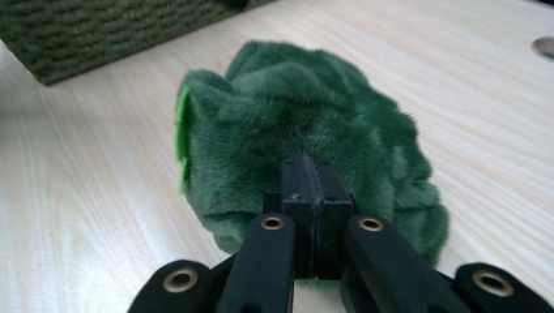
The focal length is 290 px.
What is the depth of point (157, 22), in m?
0.309
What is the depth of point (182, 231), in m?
0.185
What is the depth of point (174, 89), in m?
0.273
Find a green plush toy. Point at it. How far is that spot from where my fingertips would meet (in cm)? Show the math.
Where the fingertips would meet: pixel (299, 172), depth: about 11.2 cm
Green plush toy: pixel (293, 103), depth: about 10.2 cm
Forward = object depth - fingertip depth = 10.2 - 11.2 = -1.0 cm
Right of the fingertips: about -0.3 cm
Down from the fingertips: about -2.5 cm
Distance = sqrt(forward^2 + right^2 + down^2) = sqrt((-1.0)^2 + (-0.3)^2 + (-2.5)^2) = 2.7 cm
